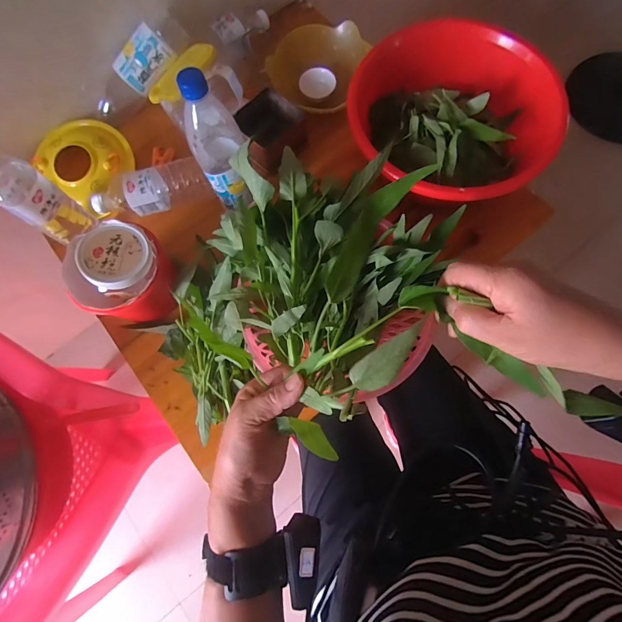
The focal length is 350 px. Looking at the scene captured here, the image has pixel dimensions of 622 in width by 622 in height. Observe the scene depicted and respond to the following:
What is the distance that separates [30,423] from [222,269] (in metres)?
0.379

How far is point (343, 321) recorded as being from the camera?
434 millimetres

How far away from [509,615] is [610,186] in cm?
184.8

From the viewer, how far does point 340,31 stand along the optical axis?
598 millimetres

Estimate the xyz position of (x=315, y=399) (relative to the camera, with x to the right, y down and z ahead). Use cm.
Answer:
(0.4, 7.4, 29.2)

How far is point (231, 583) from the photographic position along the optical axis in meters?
0.294

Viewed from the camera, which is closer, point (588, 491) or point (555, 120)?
point (588, 491)

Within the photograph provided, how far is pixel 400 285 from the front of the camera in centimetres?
43.4

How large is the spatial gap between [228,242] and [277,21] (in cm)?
52.2

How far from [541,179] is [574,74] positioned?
418 mm

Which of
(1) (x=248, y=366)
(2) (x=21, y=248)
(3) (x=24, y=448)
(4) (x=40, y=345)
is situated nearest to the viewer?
(1) (x=248, y=366)

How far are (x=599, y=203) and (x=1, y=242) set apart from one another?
2192mm

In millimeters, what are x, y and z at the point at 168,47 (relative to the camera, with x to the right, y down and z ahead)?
(-230, -425, 567)

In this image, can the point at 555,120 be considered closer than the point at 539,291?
No

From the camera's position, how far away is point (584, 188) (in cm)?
157.8

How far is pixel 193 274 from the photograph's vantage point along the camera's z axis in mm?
514

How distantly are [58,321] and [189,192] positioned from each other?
2.457ft

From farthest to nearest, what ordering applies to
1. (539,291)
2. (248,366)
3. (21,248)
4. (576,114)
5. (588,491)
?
(576,114) → (21,248) → (588,491) → (248,366) → (539,291)

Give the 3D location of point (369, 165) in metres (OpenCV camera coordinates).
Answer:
(0.075, -0.185, 0.446)

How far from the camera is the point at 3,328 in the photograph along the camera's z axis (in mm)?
896

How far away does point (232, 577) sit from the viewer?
0.295 metres

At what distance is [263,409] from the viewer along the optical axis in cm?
30.5

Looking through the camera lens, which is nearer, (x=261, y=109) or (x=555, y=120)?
(x=555, y=120)
